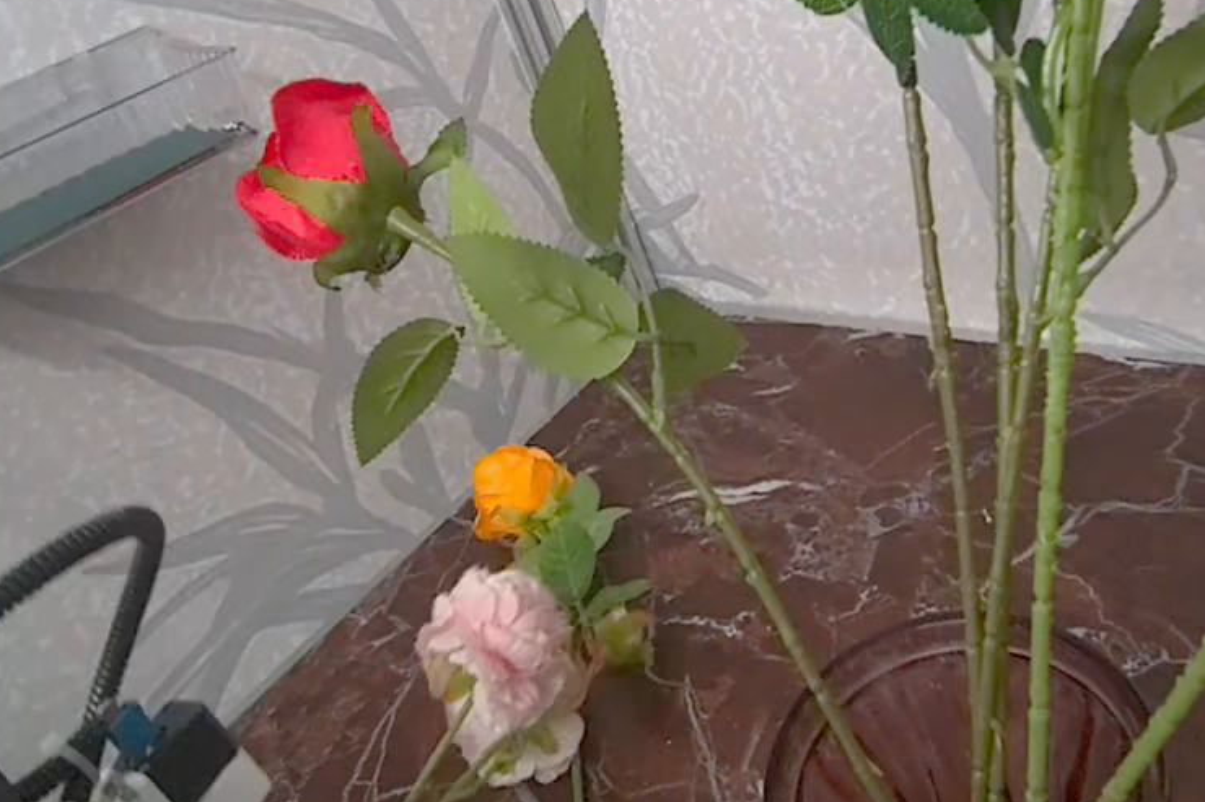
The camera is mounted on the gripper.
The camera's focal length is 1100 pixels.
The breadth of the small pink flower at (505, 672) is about 7.2 centimeters.
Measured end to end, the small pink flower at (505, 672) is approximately 11.0 centimeters.
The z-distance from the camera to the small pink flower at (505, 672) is 54.5 centimeters.
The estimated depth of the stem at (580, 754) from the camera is 59.4 centimeters.
